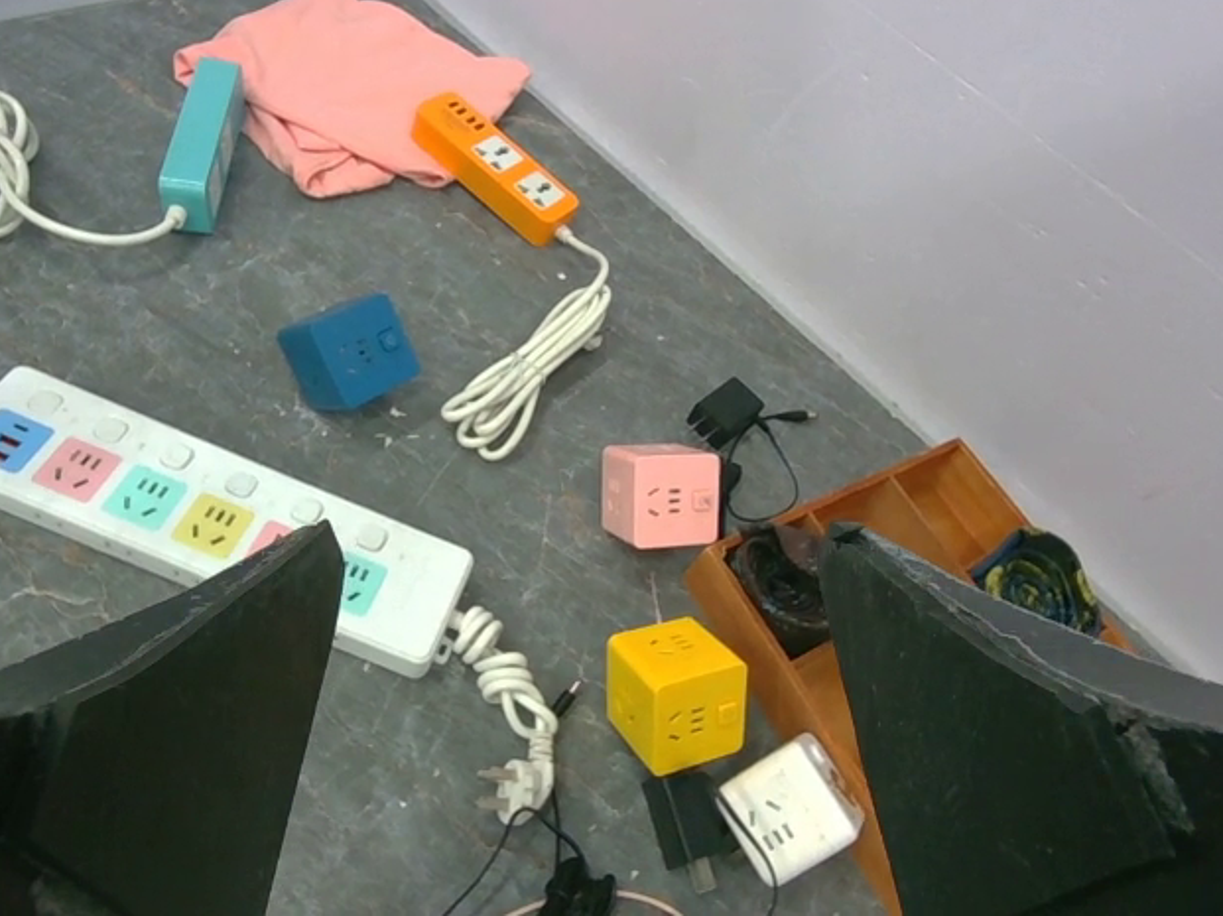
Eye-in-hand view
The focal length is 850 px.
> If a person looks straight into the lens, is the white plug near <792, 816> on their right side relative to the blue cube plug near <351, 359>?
no
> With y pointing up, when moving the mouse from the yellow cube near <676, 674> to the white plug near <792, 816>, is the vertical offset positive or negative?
negative
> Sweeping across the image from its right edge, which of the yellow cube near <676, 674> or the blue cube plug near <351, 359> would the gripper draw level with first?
the yellow cube
